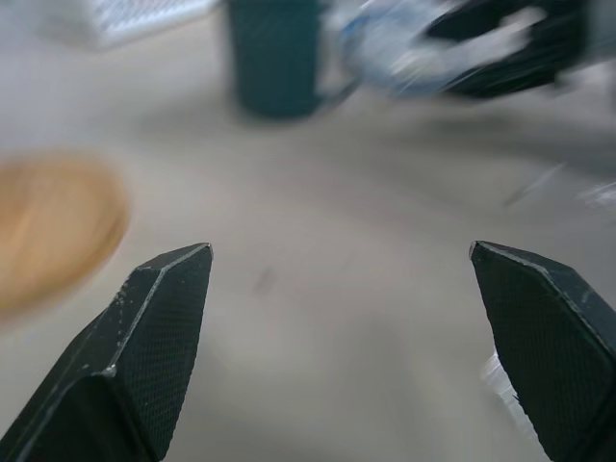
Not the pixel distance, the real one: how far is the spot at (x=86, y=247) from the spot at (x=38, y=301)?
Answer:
about 1.3 inches
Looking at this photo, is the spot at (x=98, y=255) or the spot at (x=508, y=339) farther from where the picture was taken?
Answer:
the spot at (x=98, y=255)
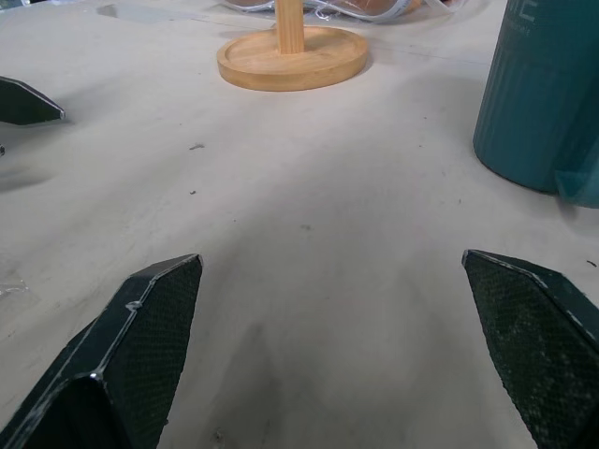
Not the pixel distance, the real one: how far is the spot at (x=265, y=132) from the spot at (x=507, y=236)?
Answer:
about 5.4 inches
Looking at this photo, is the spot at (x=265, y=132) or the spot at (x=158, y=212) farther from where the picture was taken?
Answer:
the spot at (x=265, y=132)
